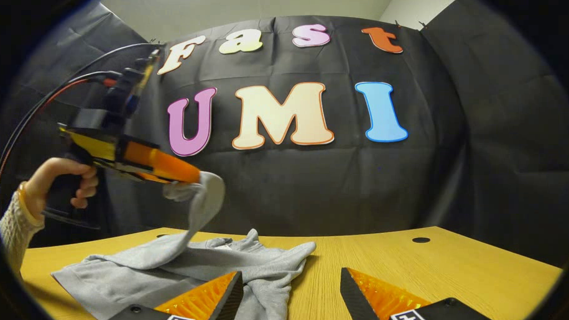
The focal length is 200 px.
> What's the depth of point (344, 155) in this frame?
roughly 66.7 cm
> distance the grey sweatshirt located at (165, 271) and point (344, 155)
roughly 64.3 cm
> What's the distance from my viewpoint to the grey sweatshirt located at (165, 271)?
roughly 27.6 cm
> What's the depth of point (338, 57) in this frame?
roughly 74.8 cm
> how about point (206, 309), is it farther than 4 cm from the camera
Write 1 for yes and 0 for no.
1
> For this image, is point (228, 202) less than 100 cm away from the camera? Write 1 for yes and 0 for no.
1
